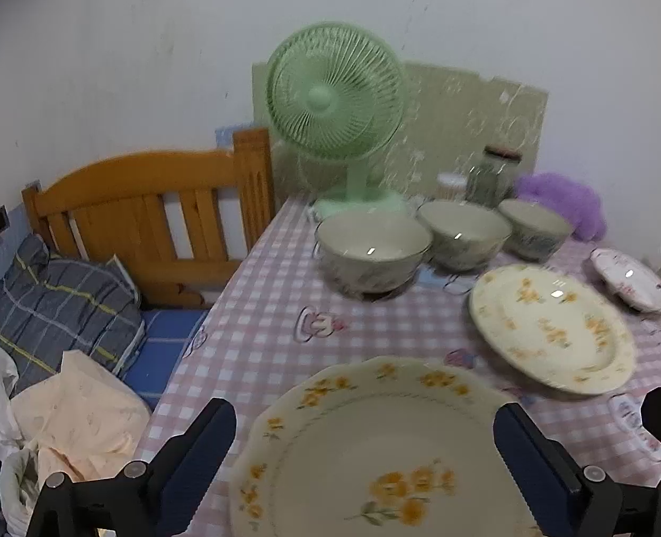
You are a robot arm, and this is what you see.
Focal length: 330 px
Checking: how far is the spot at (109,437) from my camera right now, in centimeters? 39.3 cm
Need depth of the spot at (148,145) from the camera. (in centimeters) 66.2 cm
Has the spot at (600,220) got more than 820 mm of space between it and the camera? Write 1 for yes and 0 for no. 0
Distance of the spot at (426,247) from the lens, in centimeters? 31.9 cm
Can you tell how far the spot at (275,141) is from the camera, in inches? 25.3 in
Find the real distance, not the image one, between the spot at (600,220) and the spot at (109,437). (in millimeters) 1005 mm
